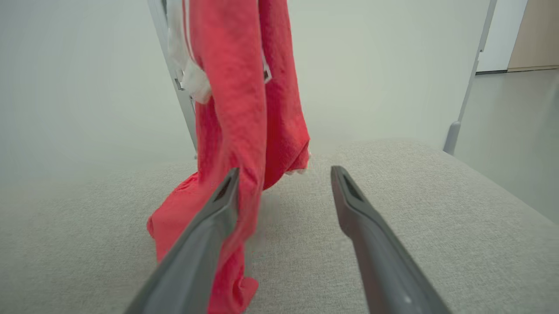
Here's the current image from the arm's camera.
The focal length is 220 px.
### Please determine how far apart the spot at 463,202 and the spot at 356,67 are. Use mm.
547

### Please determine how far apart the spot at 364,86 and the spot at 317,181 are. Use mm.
533

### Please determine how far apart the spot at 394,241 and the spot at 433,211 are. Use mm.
271

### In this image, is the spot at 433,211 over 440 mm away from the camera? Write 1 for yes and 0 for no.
0

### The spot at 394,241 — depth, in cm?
6.6

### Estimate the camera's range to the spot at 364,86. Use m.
0.736

